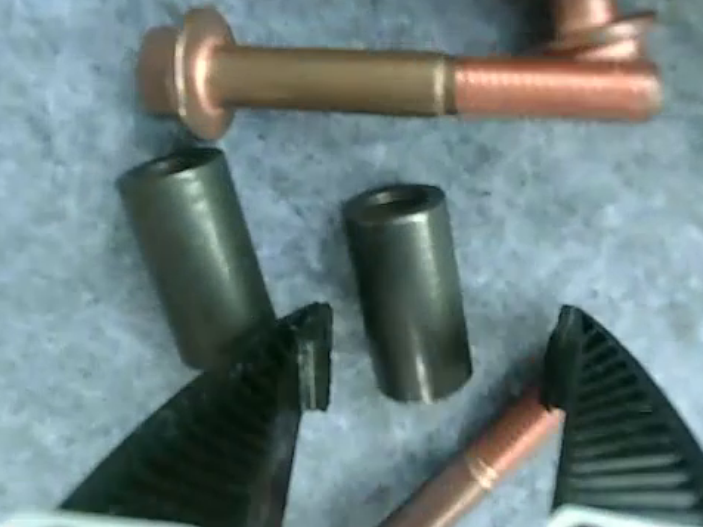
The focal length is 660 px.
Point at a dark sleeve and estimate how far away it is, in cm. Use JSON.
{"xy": [409, 291], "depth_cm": 10.8}
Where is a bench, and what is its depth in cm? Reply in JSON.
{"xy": [16, 139], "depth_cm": 11.6}
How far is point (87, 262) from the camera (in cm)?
12.3
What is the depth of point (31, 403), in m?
0.132
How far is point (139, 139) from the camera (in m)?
0.116
